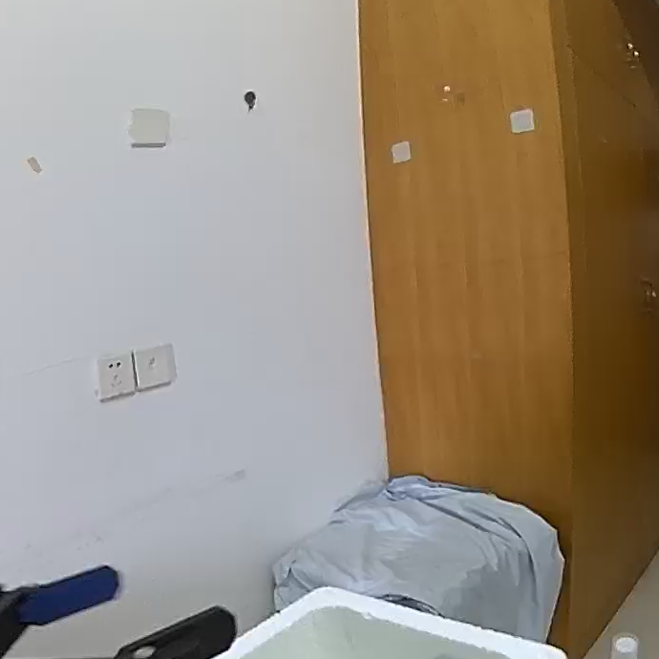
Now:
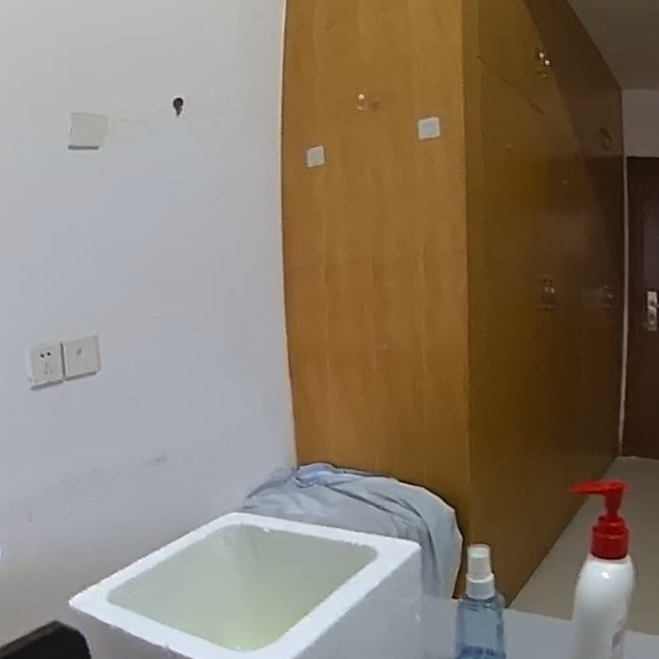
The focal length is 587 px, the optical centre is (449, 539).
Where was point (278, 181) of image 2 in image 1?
[361, 179]
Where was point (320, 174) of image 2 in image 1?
[406, 171]
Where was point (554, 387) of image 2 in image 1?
[654, 395]
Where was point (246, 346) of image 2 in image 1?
[333, 353]
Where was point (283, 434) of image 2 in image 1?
[373, 446]
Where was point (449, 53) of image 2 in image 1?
[536, 41]
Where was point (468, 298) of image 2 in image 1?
[570, 304]
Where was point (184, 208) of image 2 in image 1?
[261, 208]
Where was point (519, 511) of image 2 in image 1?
[619, 528]
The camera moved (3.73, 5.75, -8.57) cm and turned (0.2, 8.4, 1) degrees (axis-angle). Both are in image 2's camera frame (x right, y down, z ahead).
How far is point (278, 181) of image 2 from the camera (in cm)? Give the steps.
Same point in image 1: (361, 179)
Lens distortion: too large to triangulate
Estimated depth ≈ 143.0 cm
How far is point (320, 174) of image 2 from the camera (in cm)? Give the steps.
Same point in image 1: (406, 171)
Lens distortion: too large to triangulate
Estimated depth ≈ 138.7 cm
